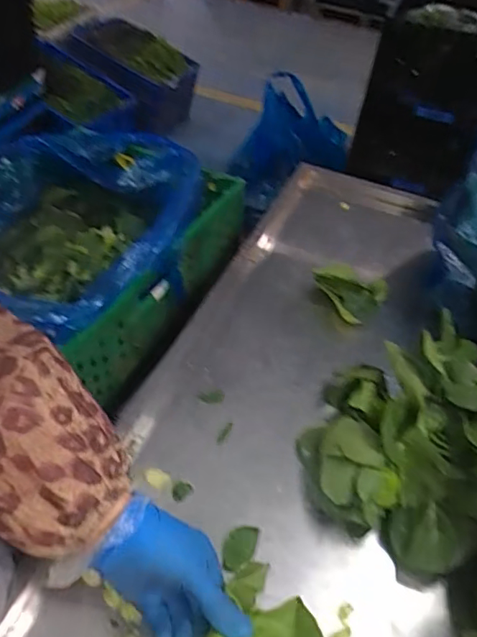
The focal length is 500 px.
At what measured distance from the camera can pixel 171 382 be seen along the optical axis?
558 millimetres

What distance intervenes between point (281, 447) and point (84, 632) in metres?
0.240

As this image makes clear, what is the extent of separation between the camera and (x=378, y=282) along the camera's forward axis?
0.680m

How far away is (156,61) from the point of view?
229.7 centimetres

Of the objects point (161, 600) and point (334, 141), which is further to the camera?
point (334, 141)

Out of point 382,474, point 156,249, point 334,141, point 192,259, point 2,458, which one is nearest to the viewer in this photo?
point 2,458

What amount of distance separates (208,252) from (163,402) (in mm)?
429

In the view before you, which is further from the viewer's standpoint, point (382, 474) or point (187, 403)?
point (187, 403)

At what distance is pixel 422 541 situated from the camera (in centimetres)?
45.0

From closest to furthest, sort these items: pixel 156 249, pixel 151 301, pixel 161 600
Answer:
pixel 161 600
pixel 156 249
pixel 151 301

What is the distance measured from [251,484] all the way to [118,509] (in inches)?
7.58

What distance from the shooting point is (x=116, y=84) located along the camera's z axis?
2236 mm

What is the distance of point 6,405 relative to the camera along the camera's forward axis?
32.1 cm

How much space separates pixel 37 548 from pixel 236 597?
14.2cm

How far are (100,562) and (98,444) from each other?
76 millimetres

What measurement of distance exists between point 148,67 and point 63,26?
0.426 metres

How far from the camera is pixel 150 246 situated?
0.685 metres

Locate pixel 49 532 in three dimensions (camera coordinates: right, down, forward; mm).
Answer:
(-121, 136, 318)

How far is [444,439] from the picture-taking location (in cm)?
47.6

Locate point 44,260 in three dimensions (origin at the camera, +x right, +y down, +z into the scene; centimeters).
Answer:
(-30.4, -9.0, 78.0)

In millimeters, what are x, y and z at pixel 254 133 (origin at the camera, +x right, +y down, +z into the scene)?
(62, -709, 1911)

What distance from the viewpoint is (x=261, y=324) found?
65.9cm

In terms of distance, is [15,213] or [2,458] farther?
[15,213]
